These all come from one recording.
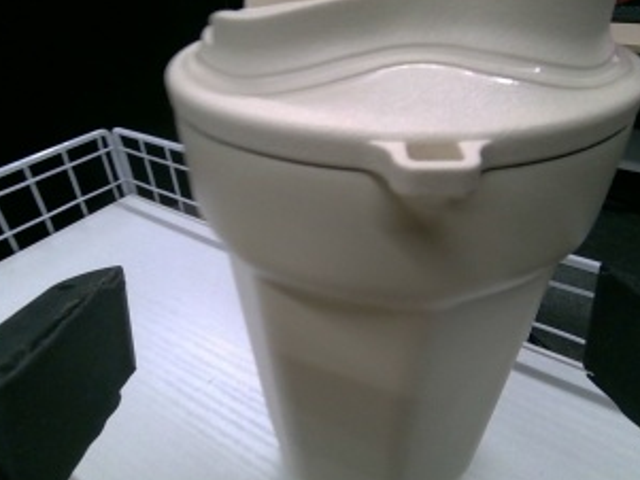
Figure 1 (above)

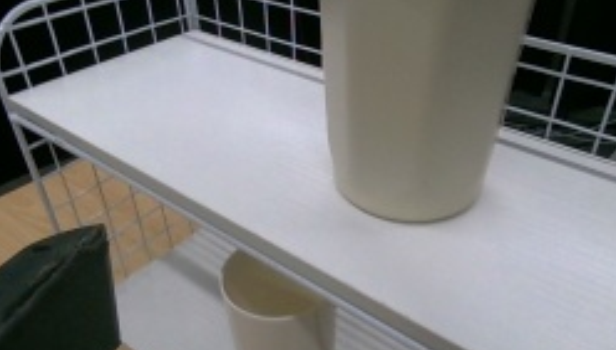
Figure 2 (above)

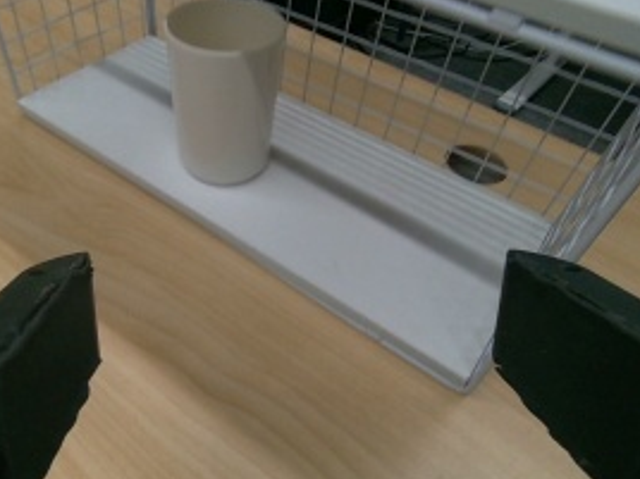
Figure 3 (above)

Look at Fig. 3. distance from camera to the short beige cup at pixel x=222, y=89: 29 cm
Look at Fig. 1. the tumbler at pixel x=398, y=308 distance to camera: 8 cm
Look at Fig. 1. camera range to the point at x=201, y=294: 25 cm
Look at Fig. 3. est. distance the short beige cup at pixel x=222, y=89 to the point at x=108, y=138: 13 cm
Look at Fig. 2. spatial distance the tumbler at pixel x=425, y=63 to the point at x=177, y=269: 35 cm
